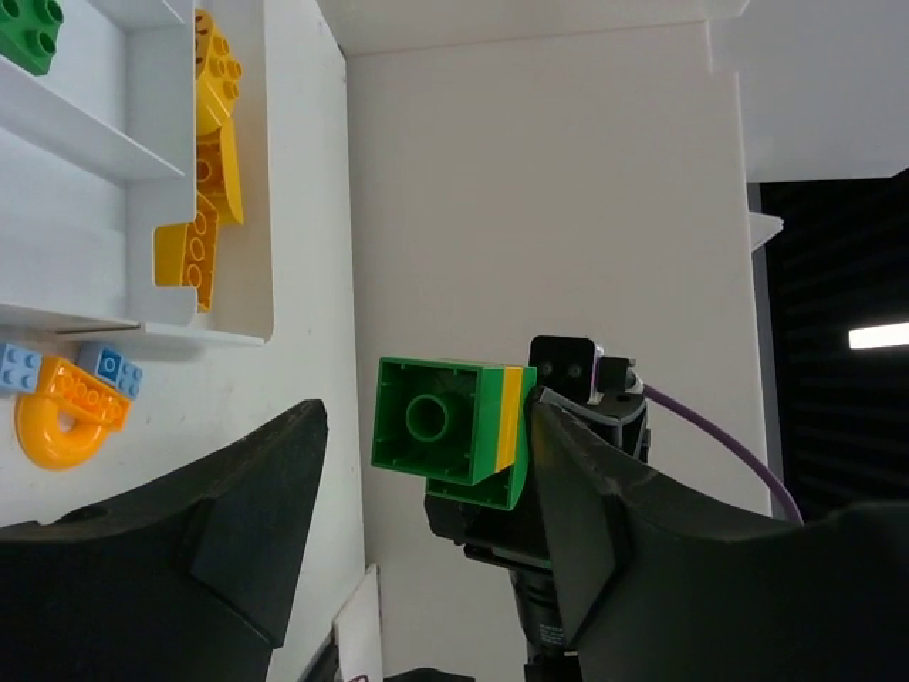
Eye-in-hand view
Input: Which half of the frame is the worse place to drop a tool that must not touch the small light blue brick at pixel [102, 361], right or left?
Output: left
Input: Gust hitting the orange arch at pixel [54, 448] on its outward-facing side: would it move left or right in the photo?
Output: right
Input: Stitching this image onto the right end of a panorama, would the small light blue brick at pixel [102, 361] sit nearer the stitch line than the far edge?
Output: yes
